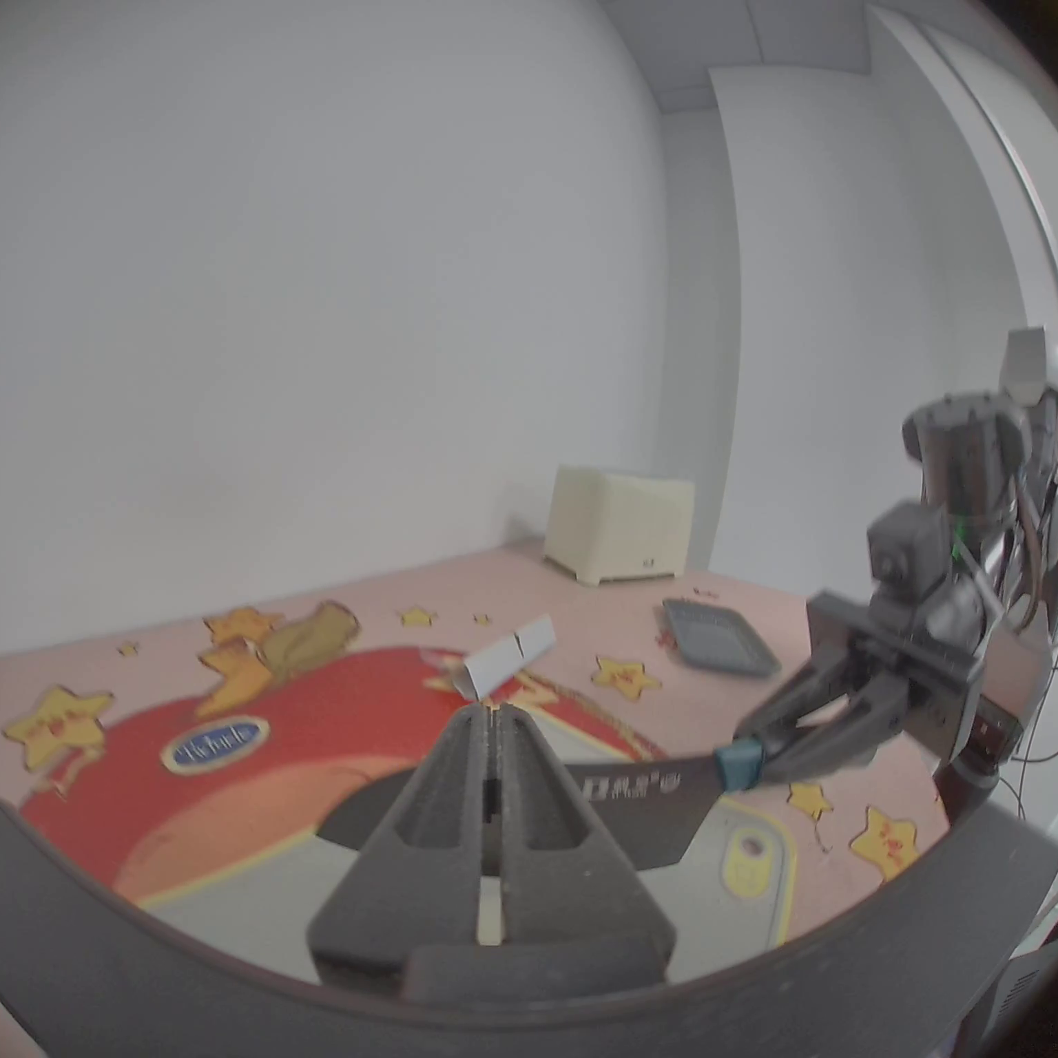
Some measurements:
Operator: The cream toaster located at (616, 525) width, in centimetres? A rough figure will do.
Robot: About 16cm.
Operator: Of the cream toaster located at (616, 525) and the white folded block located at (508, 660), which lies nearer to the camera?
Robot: The white folded block.
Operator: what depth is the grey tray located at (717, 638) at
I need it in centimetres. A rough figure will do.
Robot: About 36cm.
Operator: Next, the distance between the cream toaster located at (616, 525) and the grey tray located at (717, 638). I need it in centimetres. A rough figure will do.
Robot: About 20cm.
